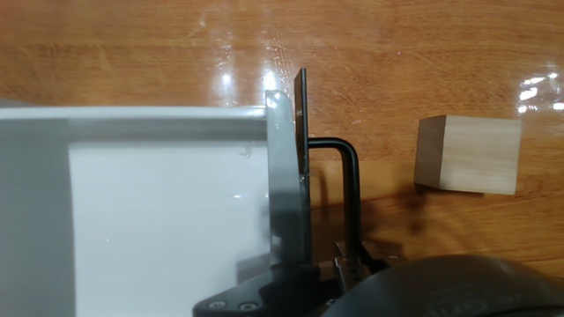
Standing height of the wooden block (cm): 5.8
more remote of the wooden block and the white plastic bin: wooden block
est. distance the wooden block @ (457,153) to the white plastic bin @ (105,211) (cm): 25.6
